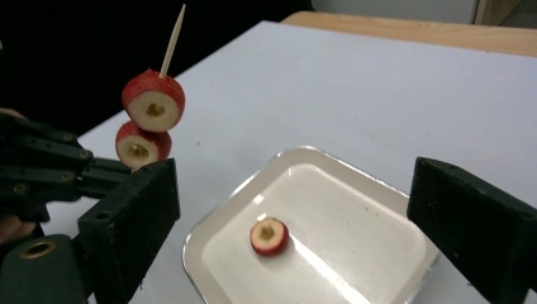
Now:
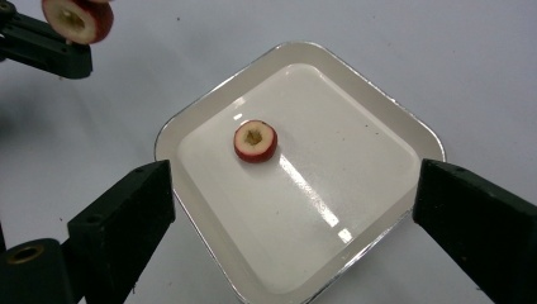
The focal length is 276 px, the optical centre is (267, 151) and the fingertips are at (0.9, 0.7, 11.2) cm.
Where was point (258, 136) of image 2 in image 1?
[271, 232]
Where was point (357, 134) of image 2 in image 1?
[360, 218]
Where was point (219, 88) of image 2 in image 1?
[235, 194]
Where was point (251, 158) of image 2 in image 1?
[267, 253]
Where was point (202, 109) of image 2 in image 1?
[221, 215]
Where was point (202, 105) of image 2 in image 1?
[221, 211]
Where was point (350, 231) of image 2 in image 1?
out of view
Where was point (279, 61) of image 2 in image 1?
[281, 165]
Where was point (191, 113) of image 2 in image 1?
[213, 219]
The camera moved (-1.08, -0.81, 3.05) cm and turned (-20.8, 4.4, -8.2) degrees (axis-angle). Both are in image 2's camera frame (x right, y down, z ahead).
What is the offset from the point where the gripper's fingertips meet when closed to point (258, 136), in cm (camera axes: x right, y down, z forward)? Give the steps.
In image 1: (271, 232)
Lens distortion: small
With the camera's turn undone = (271, 232) rotated by (20.8, -4.4, 8.2) degrees = (246, 128)
Parallax in x = 246 - 258 = -12 px
Pixels from centre = 246 - 267 = -21 px
Depth = (focal length · move right - pixels from centre · move ahead) / parallax = (276 · (-1.08) - (-21) · 3.05) / (-12) = (-298.08 - (-64.05)) / (-12) = -234.03 / (-12) = 19.5 cm
Right of the camera = (x - centre x) · depth / focal length = (258 - 267) · 19.5 / 276 = -0.6 cm
Down from the camera = (y - centre y) · depth / focal length = (136 - 151) · 19.5 / 276 = -1.1 cm
Offset = (right, down, depth) - fingertips = (-0.6, -1.1, 19.5) - (0.9, 0.7, 11.2) = (-1.5, -1.8, 8.3) cm
Between the fingers? no
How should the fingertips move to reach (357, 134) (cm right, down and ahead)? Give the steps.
In image 1: (360, 218)
Lens distortion: small
With the camera's turn undone = (360, 218) rotated by (20.8, -4.4, 8.2) degrees = (332, 127)
Parallax in x = 332 - 357 = -25 px
Pixels from centre = 332 - 267 = 65 px
Depth = (focal length · move right - pixels from centre · move ahead) / parallax = (276 · (-1.08) - 65 · 3.05) / (-25) = (-298.08 - 198.25) / (-25) = -496.33 / (-25) = 19.9 cm
Right of the camera = (x - centre x) · depth / focal length = (357 - 267) · 19.9 / 276 = 6.5 cm
Down from the camera = (y - centre y) · depth / focal length = (134 - 151) · 19.9 / 276 = -1.2 cm
Offset = (right, down, depth) - fingertips = (6.5, -1.2, 19.9) - (0.9, 0.7, 11.2) = (5.6, -1.9, 8.7) cm
Between the fingers? no
